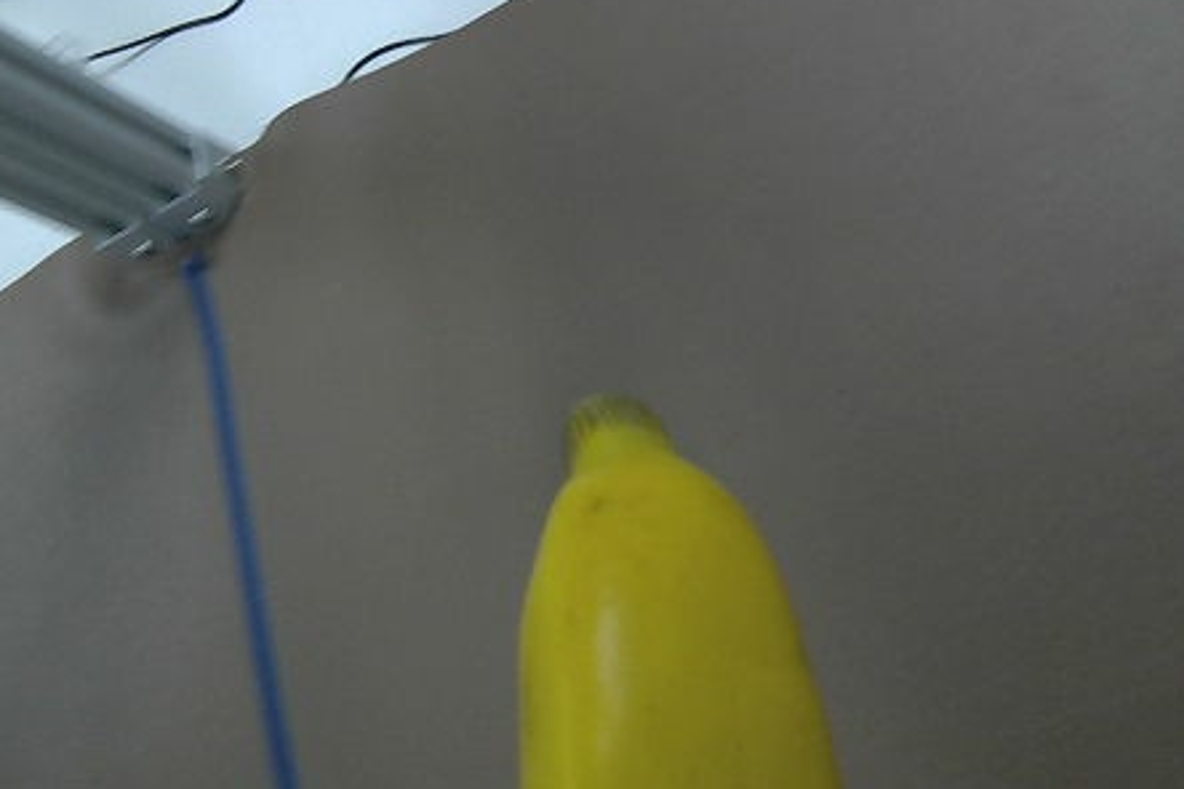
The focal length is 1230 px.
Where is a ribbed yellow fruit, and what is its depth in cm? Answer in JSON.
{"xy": [678, 766], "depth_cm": 13.3}
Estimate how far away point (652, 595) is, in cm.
14.6
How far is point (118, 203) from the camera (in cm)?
51.4
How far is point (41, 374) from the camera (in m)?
0.568
